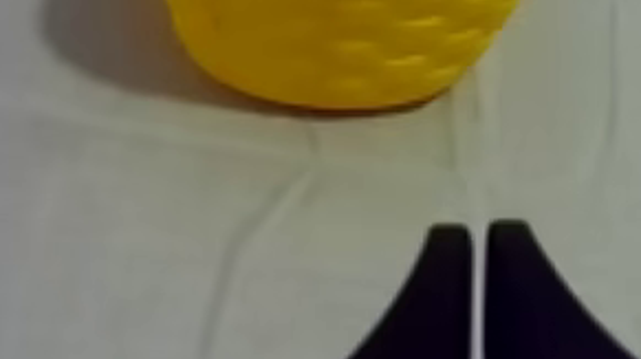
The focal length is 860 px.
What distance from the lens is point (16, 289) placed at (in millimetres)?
310

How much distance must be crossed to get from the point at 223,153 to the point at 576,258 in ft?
0.51

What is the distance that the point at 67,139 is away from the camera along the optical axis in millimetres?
361

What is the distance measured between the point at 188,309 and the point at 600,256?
0.565ft

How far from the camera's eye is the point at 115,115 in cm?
37.4

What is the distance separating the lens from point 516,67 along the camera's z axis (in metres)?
0.42

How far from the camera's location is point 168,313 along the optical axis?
31.1cm

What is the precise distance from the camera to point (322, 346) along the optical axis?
0.31 m

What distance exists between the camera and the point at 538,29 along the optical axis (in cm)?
44.9

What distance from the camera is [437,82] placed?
1.247ft

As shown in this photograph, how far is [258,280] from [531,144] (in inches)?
5.86

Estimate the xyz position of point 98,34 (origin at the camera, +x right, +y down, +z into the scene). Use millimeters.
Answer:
(-111, -69, 406)

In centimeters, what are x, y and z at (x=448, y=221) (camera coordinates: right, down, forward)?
(5.3, 1.8, 35.5)

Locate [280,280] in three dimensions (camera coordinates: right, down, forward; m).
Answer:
(-0.016, 0.039, 0.327)

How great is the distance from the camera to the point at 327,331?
1.028ft

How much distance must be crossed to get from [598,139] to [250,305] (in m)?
0.19

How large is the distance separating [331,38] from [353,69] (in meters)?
0.02
